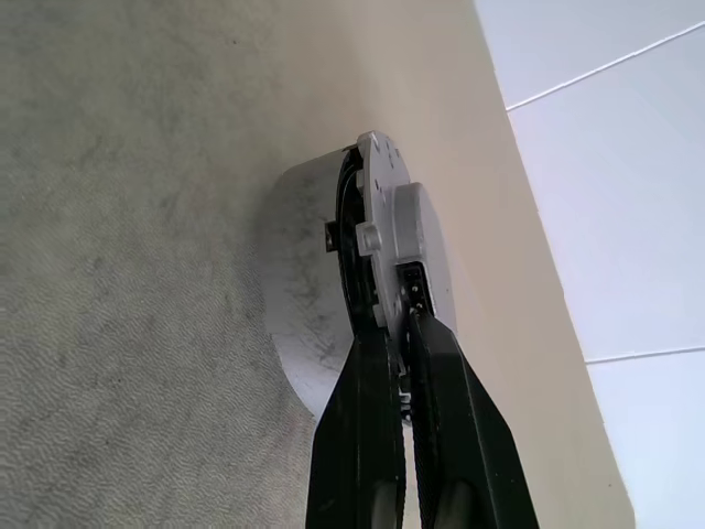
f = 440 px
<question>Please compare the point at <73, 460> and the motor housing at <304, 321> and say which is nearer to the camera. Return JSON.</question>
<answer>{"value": "point at <73, 460>"}</answer>
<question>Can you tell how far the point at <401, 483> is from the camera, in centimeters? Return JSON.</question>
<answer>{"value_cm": 6.2}</answer>
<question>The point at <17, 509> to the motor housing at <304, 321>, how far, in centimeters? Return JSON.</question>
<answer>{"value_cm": 6.3}</answer>
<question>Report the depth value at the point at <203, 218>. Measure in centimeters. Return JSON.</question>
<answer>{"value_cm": 12.0}</answer>
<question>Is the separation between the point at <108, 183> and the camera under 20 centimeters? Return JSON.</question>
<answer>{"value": true}</answer>
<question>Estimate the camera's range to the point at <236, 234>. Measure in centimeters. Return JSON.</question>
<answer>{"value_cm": 12.8}</answer>
